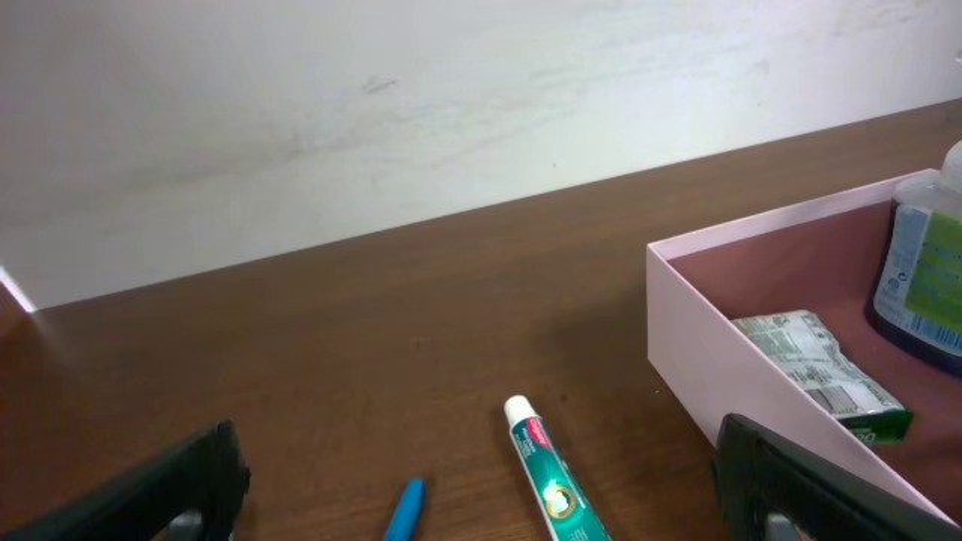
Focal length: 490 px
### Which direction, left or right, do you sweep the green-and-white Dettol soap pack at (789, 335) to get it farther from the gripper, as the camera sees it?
Right.

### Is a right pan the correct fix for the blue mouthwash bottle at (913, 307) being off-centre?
Yes.

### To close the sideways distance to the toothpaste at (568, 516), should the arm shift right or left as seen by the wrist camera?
Right.

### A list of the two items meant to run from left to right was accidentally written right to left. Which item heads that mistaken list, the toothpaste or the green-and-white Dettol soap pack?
The green-and-white Dettol soap pack.

